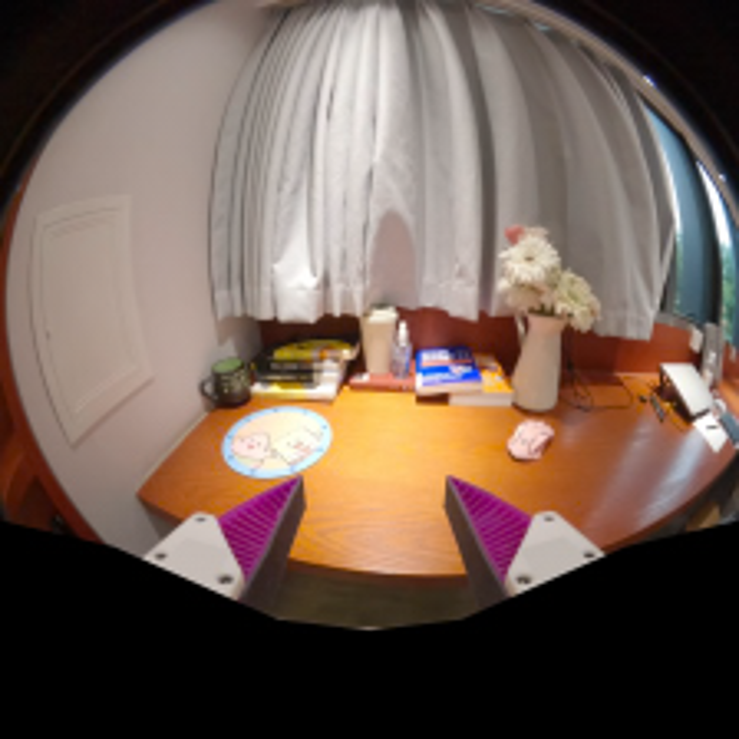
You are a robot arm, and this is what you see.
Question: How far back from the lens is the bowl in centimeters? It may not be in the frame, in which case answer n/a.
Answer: n/a

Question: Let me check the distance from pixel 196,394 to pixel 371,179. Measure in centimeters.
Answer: About 59.8 cm.

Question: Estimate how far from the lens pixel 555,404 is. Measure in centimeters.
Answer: About 58.5 cm.

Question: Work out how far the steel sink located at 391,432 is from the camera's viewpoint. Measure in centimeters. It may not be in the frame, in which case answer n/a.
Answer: n/a

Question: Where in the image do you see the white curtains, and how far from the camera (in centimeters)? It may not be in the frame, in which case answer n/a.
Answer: 430,150, 55.2 cm

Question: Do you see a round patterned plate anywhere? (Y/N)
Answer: Y.

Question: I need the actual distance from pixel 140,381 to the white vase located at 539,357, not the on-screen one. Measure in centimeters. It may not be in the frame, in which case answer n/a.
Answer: About 78.5 cm.

